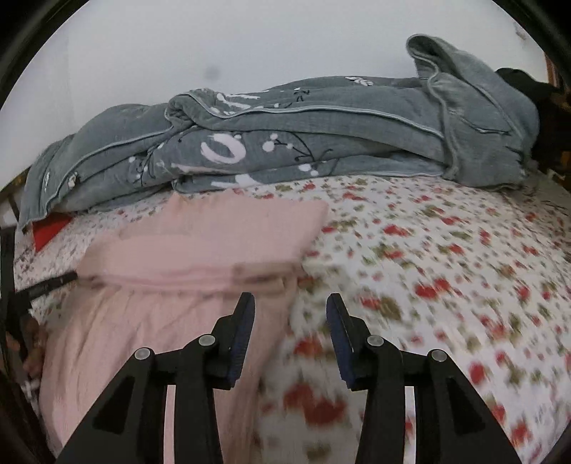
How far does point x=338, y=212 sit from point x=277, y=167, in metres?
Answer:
0.174 m
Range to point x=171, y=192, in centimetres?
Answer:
49.5 cm
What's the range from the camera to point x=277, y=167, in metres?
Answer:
0.406 m
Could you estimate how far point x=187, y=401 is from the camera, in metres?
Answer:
0.047 m
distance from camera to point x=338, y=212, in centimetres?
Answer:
29.9 cm
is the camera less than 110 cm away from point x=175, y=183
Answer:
yes
